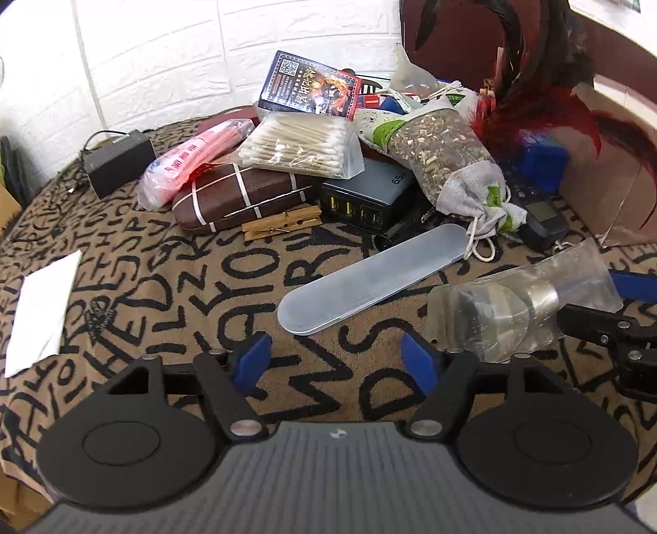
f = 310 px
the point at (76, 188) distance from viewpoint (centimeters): 27.3
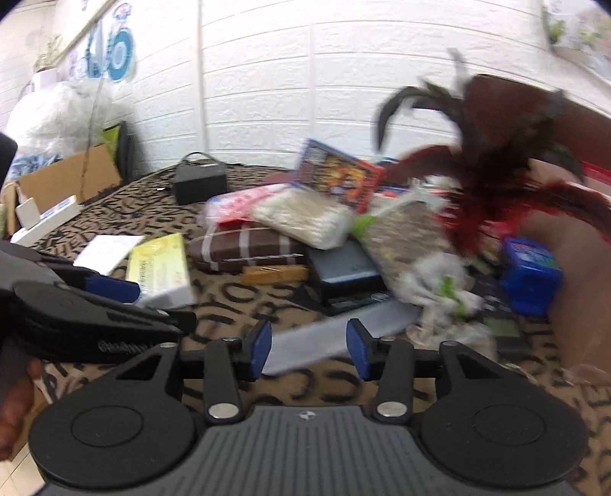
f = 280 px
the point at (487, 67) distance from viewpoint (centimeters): 32.8
